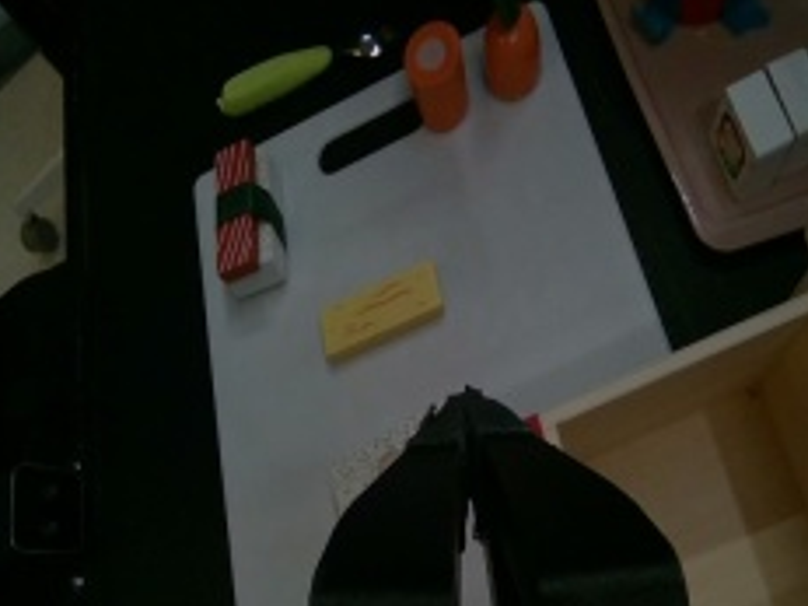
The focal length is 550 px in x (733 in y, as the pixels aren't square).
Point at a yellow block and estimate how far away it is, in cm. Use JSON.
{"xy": [386, 313], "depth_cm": 33.5}
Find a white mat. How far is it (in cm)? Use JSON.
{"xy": [376, 222], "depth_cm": 37.0}
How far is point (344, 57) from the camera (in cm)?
42.3
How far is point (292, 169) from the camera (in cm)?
40.1
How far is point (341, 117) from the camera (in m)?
0.405
